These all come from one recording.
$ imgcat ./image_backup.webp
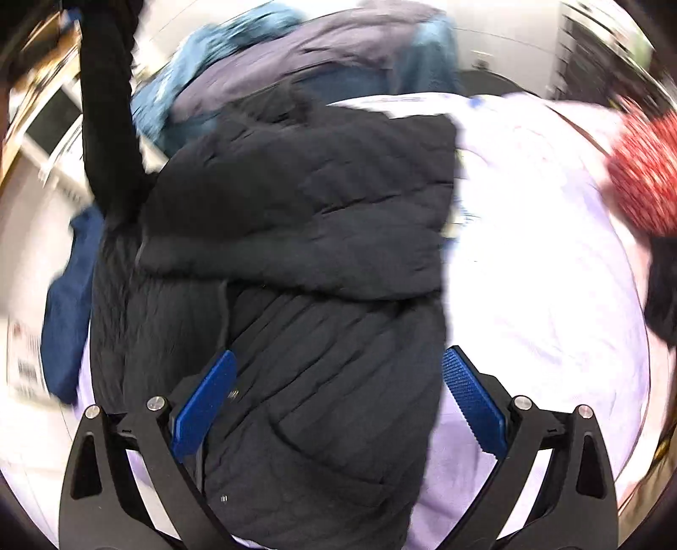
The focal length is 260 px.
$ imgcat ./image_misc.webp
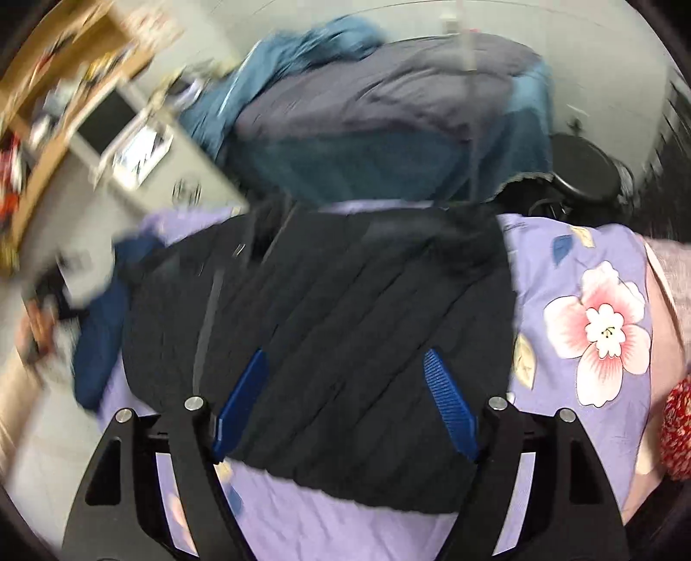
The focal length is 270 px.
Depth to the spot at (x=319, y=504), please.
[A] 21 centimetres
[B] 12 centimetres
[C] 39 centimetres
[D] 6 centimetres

A

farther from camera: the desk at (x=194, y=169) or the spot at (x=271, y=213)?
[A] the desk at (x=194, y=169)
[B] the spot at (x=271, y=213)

A

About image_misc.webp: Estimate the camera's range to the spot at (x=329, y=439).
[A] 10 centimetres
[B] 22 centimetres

B

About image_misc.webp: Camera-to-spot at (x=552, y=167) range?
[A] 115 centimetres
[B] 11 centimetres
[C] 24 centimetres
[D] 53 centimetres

D

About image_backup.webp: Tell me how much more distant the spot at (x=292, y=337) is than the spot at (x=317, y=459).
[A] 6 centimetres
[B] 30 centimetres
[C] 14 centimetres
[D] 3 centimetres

A

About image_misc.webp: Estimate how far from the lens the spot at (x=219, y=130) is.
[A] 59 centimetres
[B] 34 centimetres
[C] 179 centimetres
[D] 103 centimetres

D

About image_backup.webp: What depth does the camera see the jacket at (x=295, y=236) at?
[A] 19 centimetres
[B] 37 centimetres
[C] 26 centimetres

C

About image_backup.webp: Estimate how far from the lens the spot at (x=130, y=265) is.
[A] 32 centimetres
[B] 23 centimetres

A

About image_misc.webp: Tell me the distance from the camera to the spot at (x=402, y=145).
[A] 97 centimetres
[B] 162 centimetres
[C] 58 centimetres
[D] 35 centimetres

C

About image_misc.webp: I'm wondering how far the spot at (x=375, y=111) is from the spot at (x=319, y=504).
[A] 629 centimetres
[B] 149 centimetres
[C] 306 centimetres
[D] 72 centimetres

D

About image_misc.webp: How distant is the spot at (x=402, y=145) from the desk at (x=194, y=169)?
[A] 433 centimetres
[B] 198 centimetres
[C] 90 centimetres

C

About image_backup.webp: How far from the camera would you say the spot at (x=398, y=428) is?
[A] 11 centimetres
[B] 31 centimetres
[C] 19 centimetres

C

